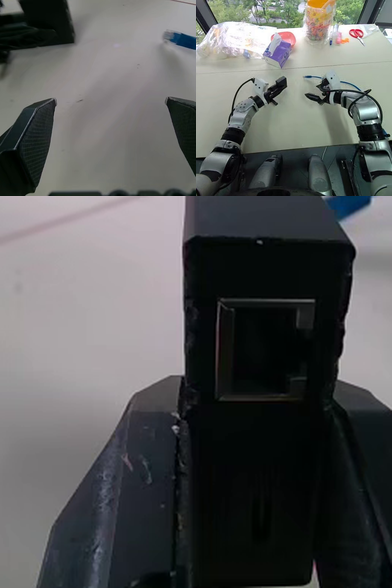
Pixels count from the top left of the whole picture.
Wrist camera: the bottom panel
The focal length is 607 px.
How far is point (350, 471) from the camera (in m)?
0.071
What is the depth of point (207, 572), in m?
0.084
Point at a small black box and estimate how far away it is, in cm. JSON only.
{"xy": [262, 304], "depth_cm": 7.4}
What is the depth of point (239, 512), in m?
0.082
